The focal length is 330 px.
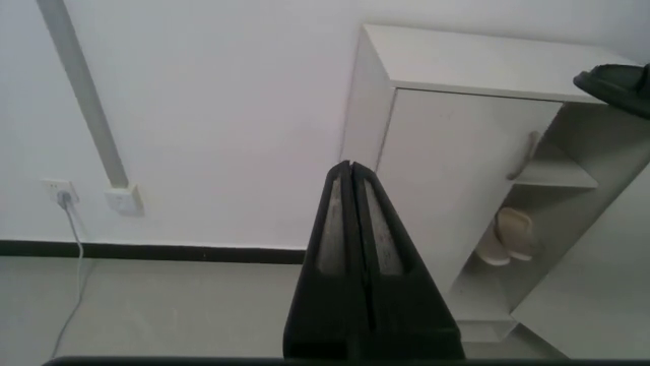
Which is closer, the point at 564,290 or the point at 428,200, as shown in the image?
the point at 428,200

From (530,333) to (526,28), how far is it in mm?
837

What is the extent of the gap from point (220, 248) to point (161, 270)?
0.19m

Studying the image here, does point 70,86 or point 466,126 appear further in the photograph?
point 70,86

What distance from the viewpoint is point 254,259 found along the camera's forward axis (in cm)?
102.9

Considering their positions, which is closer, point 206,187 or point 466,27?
point 466,27

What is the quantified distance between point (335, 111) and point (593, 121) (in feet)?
1.70

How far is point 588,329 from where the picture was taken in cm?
74.1

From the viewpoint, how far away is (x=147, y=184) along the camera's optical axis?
839mm

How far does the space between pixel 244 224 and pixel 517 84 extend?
737 mm

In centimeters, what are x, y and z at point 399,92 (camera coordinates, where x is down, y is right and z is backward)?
(-11.4, 9.1, -40.3)

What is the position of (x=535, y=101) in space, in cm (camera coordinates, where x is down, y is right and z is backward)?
(-11.1, 27.5, -43.4)

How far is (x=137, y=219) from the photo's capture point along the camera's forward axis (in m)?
0.92

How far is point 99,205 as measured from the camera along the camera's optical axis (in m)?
0.88

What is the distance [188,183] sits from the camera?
0.84 m

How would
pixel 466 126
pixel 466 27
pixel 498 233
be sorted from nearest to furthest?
1. pixel 466 126
2. pixel 466 27
3. pixel 498 233

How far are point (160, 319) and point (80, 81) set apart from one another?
0.62m

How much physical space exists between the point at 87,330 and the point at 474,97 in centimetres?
104.4

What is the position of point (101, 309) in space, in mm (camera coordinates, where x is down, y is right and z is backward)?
(336, -609, -910)

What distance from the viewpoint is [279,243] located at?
1.00 meters

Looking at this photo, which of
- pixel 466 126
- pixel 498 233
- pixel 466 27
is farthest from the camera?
pixel 498 233

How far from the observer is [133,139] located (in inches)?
29.75

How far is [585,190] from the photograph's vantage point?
0.68m
